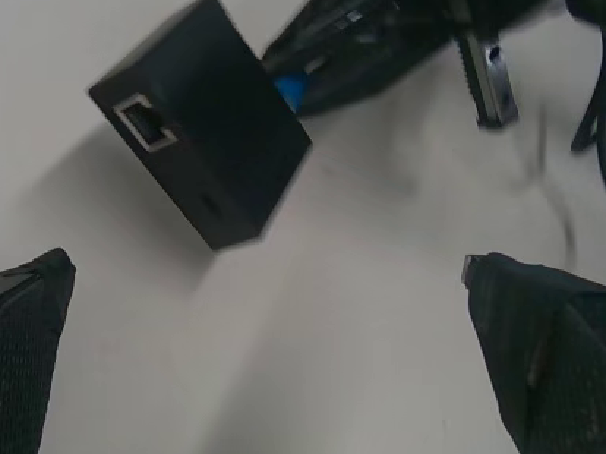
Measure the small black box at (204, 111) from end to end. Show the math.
Actual span: about 5.9 cm
Opposite edges: (147, 39), (276, 202)
Apparent span = sqrt((276 - 147)^2 + (202 - 39)^2) = 208 px
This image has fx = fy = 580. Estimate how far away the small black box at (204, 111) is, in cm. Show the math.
Depth = focal length * actual span / apparent span = 580 * 5.9 / 208 = 16.5 cm
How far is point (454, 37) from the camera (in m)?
0.199
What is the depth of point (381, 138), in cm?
27.5
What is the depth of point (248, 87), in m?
0.173
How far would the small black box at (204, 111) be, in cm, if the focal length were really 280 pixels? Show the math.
Depth = focal length * actual span / apparent span = 280 * 5.9 / 208 = 7.9 cm
